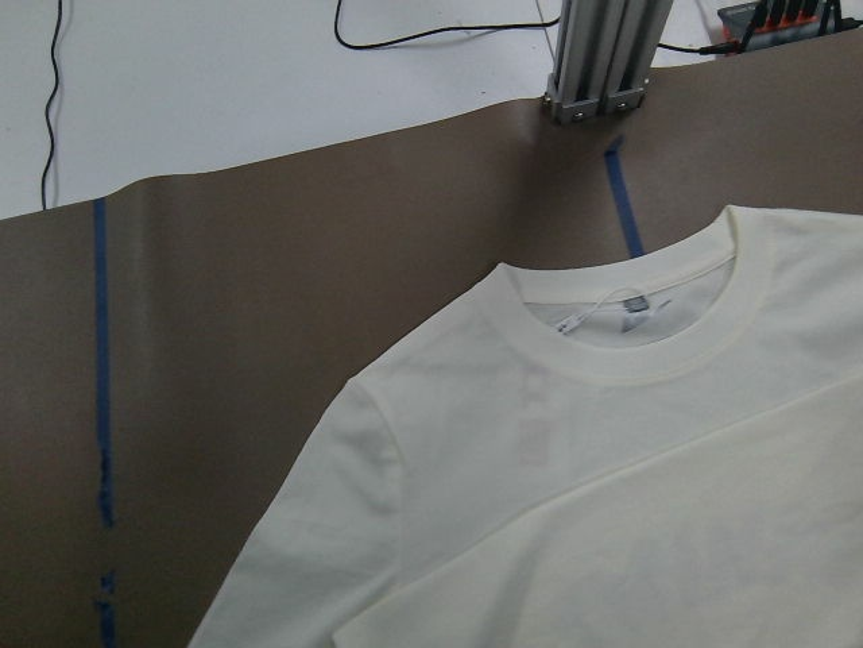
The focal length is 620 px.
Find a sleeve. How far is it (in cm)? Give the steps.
Pixel: (318, 556)
Endpoints: (267, 511), (390, 585)
Span in the image = √((390 - 267)² + (585 - 511)²) = 144 px
Real span ≈ 9.5 cm
Distance = focal length · real span / span in the image = 620 · 9.5 / 144 = 40.9 cm
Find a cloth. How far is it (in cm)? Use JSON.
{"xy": [495, 415], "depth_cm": 42.1}
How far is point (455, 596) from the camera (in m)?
0.391
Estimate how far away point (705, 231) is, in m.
0.443
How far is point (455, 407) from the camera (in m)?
0.425
